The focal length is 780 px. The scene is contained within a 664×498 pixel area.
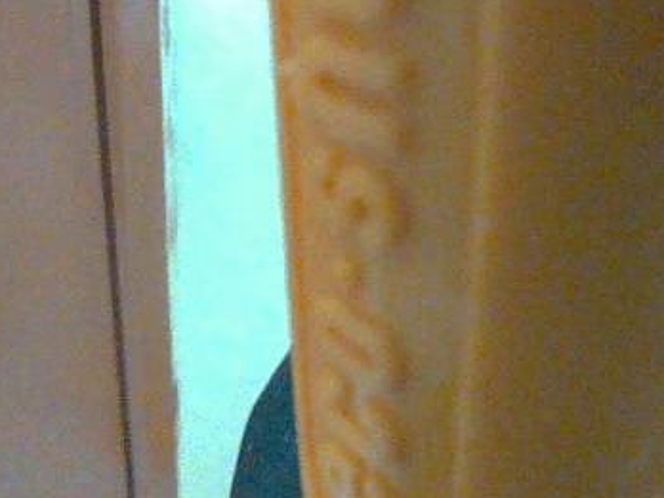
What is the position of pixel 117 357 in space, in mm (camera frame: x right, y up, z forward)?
(-163, -82, 609)

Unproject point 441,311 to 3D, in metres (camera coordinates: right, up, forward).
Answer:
(0.008, -0.005, 0.057)

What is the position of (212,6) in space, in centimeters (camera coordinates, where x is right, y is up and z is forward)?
(-8.4, 17.1, 54.6)

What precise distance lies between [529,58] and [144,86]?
48.3 cm

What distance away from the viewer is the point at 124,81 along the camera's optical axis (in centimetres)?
50.0

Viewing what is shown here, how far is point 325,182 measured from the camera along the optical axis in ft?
0.196

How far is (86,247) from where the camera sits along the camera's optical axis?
0.560 metres

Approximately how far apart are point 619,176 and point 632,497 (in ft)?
0.085

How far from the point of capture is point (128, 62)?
494mm

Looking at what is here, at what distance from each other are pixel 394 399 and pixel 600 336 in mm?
19

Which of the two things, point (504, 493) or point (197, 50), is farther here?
point (197, 50)

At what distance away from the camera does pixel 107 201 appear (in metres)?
0.544

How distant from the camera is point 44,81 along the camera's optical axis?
0.500 meters

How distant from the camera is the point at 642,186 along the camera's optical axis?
0.047 m

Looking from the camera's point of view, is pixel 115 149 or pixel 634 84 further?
pixel 115 149

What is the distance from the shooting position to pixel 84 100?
509mm

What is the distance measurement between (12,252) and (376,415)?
0.535 metres

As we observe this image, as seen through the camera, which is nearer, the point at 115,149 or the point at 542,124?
the point at 542,124

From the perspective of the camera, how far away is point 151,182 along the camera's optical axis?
53.4 cm

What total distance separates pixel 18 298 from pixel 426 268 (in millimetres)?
562

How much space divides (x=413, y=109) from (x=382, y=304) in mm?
16
